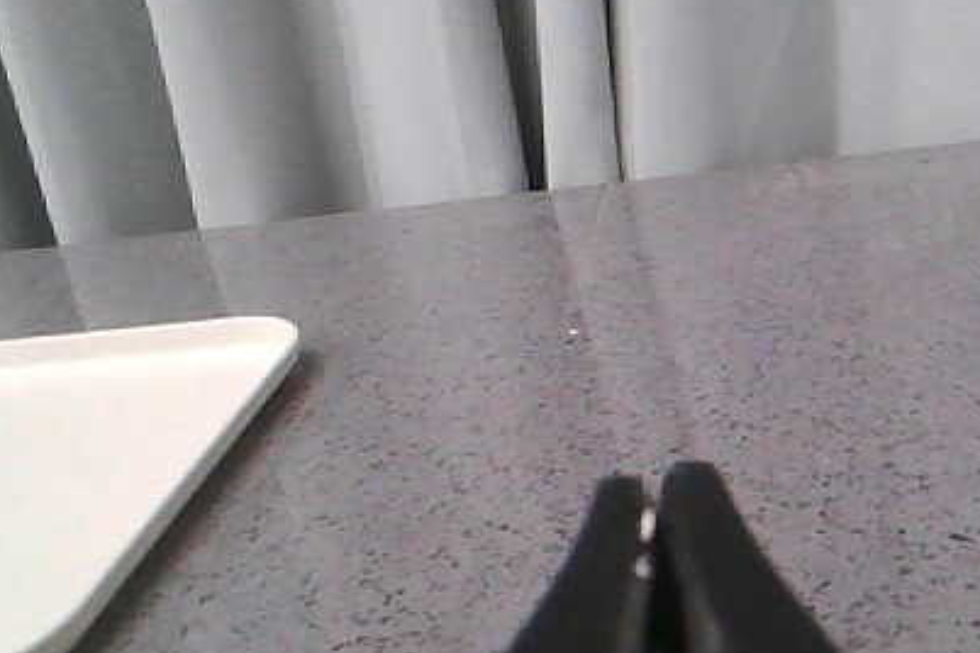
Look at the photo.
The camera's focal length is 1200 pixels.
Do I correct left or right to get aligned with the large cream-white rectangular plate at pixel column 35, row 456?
Left for the large cream-white rectangular plate at pixel column 35, row 456.
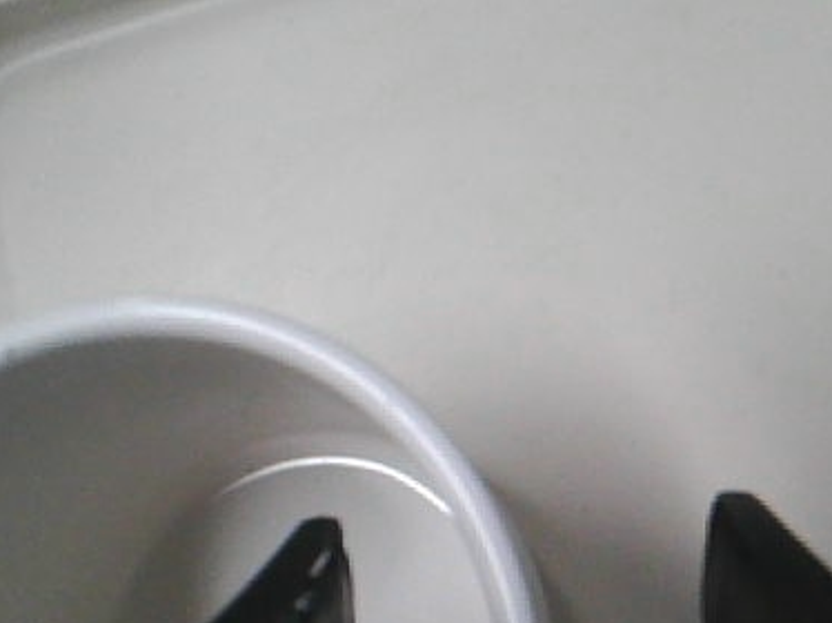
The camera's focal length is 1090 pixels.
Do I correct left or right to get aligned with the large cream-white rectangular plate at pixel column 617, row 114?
Right for the large cream-white rectangular plate at pixel column 617, row 114.
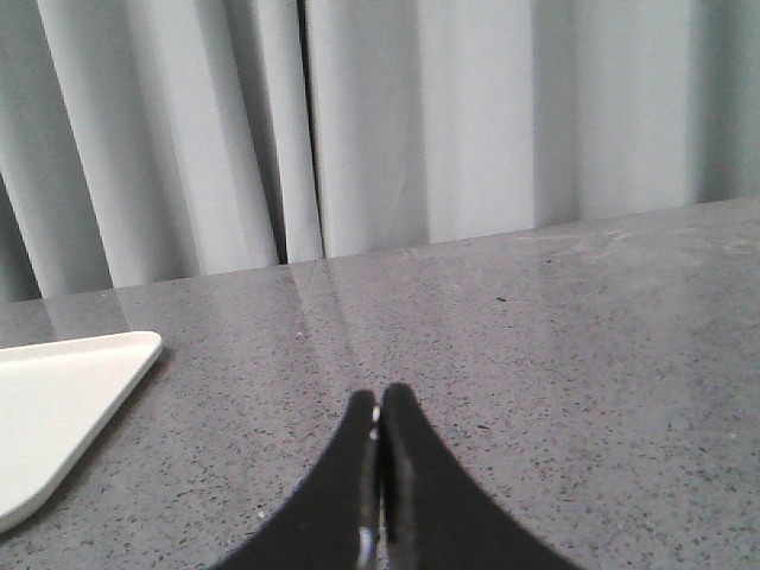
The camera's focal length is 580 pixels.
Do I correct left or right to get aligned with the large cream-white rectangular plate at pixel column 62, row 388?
Left for the large cream-white rectangular plate at pixel column 62, row 388.
